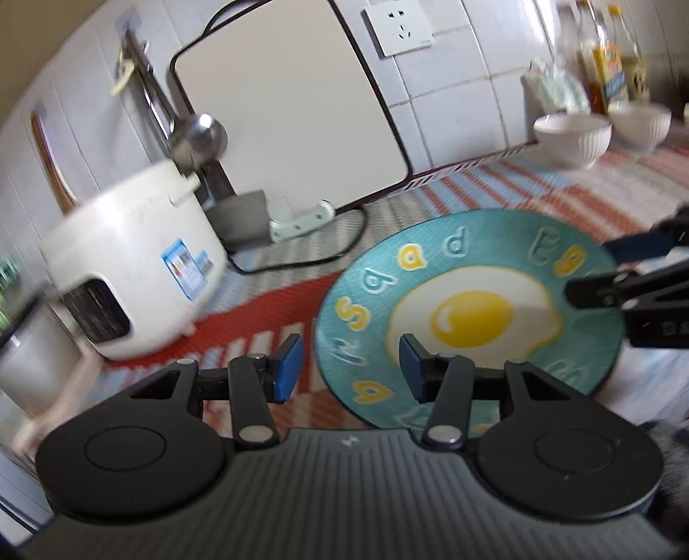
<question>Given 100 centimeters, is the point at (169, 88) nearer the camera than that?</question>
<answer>yes</answer>
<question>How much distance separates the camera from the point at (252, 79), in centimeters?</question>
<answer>It's roughly 41.1 centimeters from the lens.</answer>
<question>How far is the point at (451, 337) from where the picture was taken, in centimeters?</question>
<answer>19.6 centimeters or so.</answer>
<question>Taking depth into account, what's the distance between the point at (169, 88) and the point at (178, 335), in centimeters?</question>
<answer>Approximately 40.2 centimeters.</answer>
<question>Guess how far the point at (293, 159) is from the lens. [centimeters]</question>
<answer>Somewhere near 46.7 centimeters.</answer>
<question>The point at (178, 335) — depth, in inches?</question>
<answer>14.1 inches, roughly.</answer>
